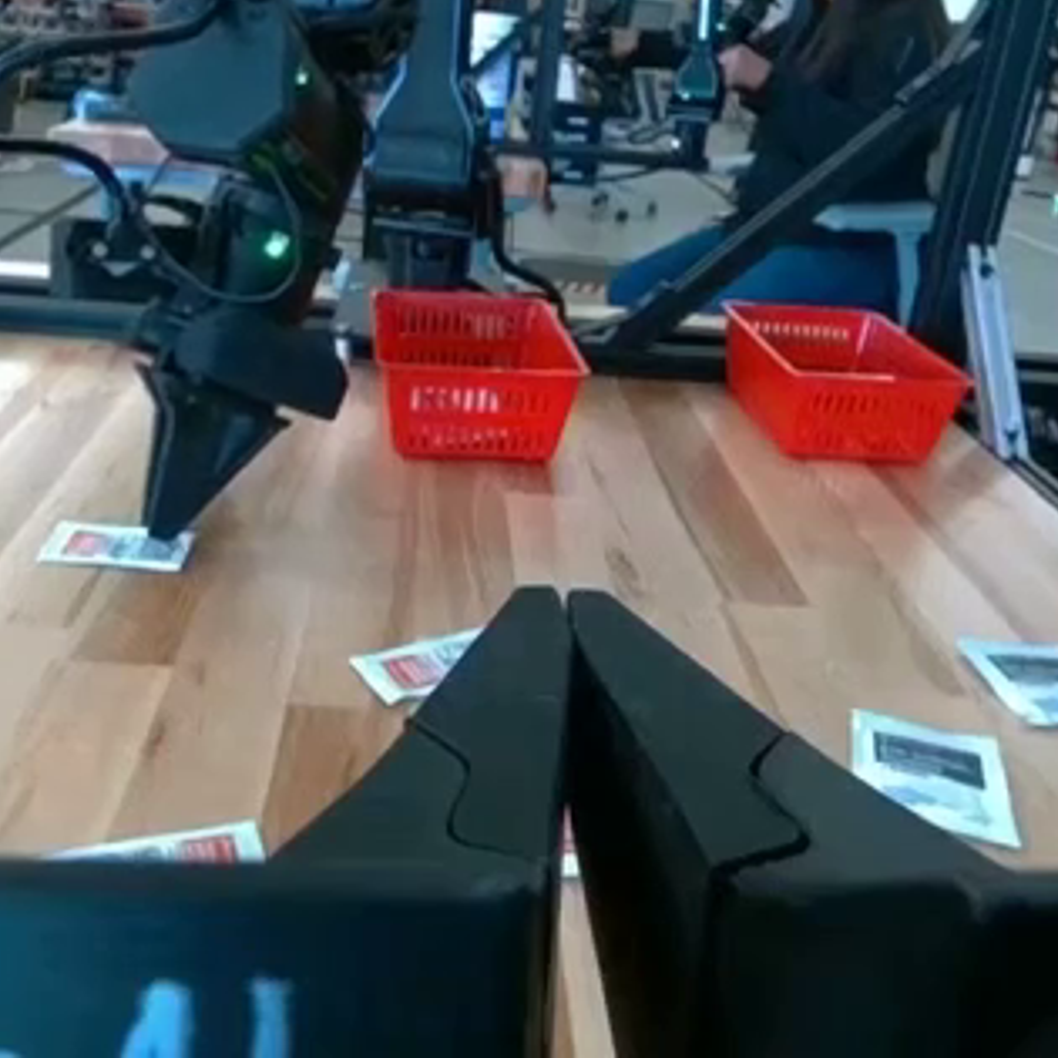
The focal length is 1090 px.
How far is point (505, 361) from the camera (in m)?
0.717
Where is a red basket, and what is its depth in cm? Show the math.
Pixel: (465, 387)
Opposite edges: (385, 374), (580, 380)
Span in pixels = √((580 - 385)² + (380 - 374)²) = 195 px
Real span ≈ 10.6 cm
Depth = focal length · real span / span in pixels = 1090 · 10.6 / 195 = 59.3 cm
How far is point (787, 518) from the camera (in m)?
0.573
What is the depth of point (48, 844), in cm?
32.3
